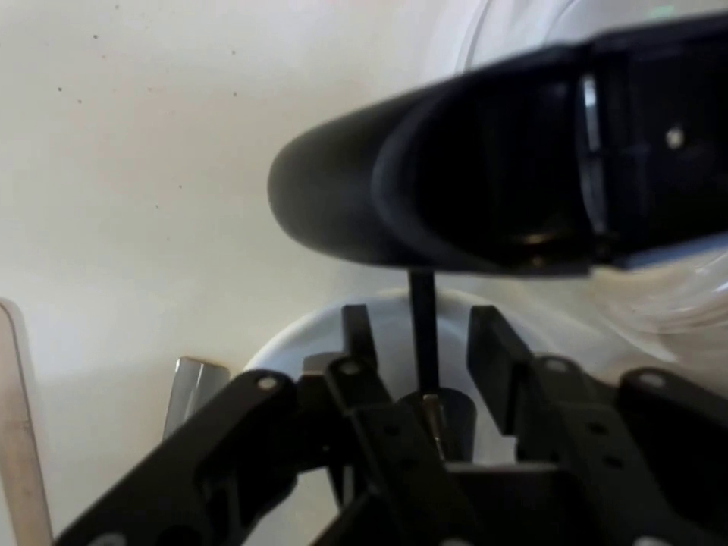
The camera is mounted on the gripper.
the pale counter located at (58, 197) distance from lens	188 mm
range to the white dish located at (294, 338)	196 mm
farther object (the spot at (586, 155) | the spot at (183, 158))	The spot at (183, 158)
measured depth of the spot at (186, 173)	191 mm
